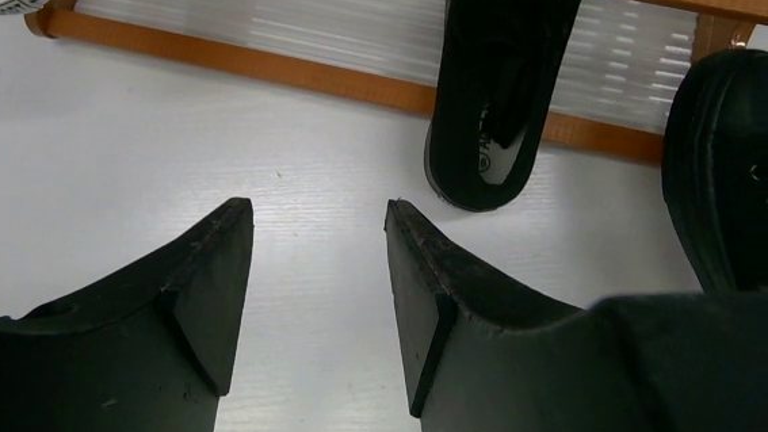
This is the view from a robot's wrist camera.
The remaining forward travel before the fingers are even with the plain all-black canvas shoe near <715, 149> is 90 millimetres.
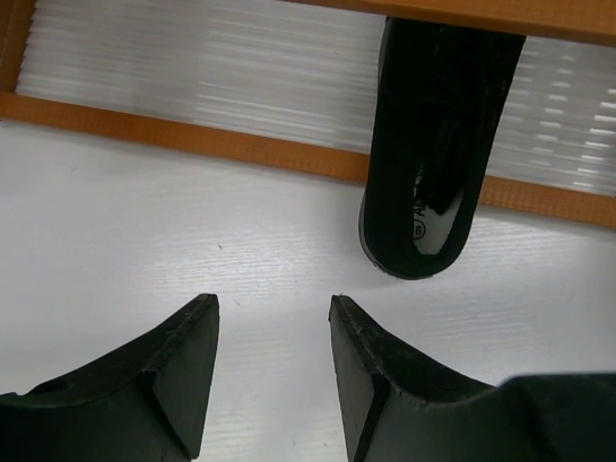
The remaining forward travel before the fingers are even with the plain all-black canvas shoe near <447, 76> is 139 millimetres.
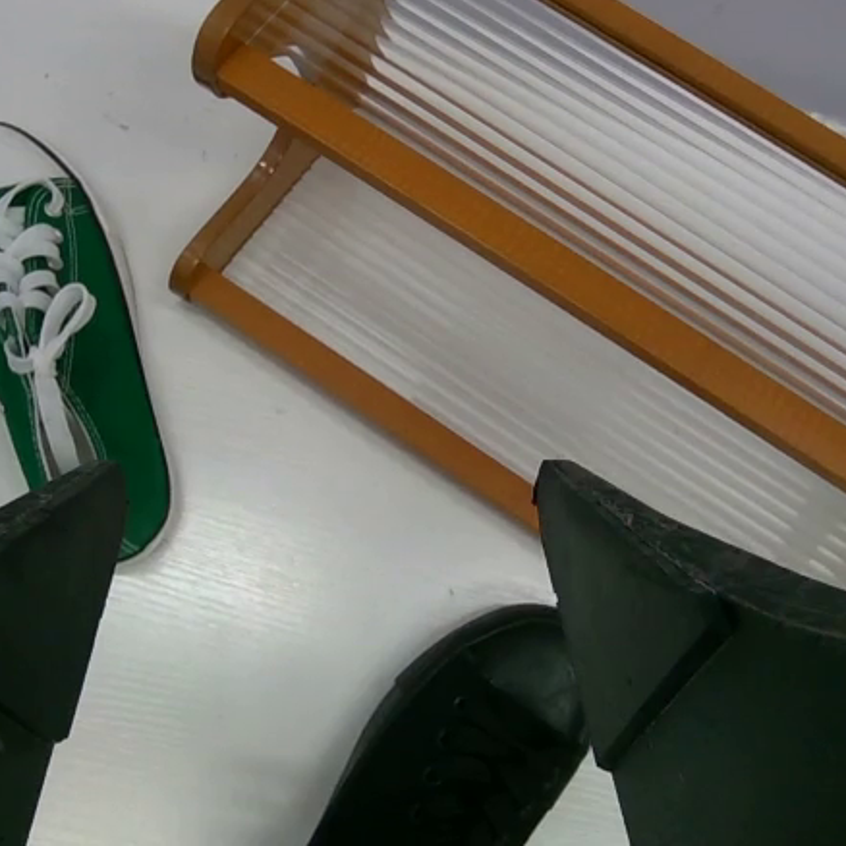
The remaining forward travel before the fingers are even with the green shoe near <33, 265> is 205 millimetres.
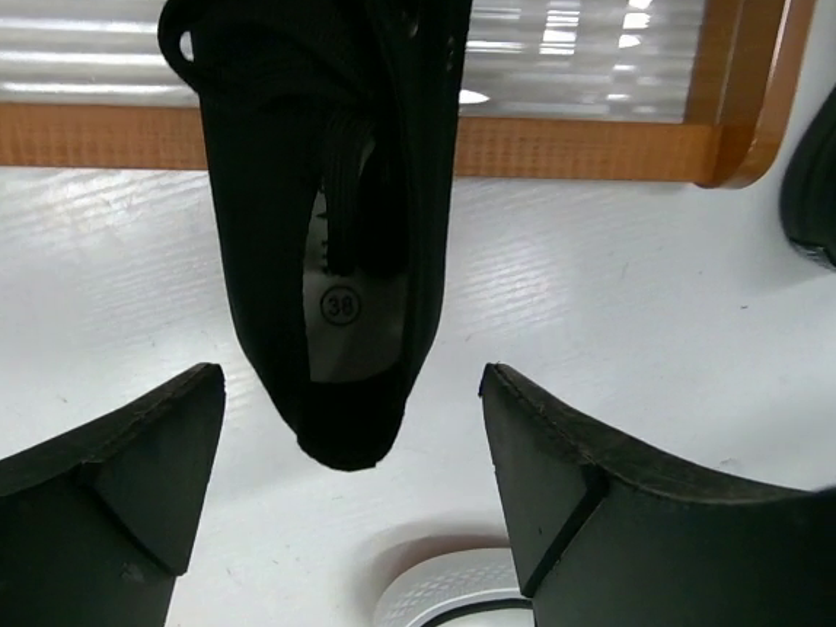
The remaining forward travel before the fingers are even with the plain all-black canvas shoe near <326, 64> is 37 millimetres.
